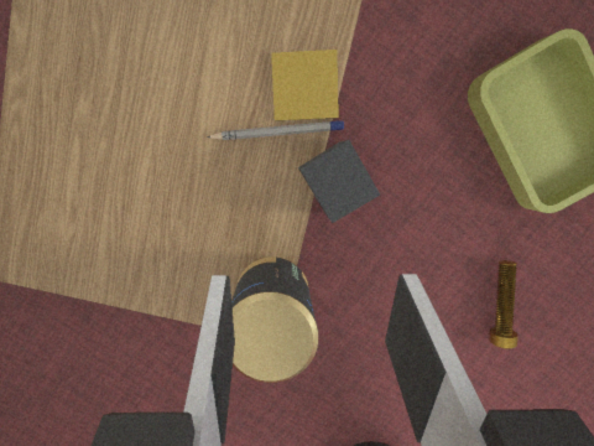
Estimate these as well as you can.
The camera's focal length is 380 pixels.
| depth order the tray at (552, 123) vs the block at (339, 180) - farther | tray |
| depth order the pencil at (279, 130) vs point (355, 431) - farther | point (355, 431) |
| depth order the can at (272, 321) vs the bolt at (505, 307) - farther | bolt |
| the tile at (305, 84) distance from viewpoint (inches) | 14.0 |
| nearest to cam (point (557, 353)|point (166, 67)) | point (166, 67) |
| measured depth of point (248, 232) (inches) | 15.1 |
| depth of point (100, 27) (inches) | 13.5 |
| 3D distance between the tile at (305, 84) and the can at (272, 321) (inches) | 8.5 |
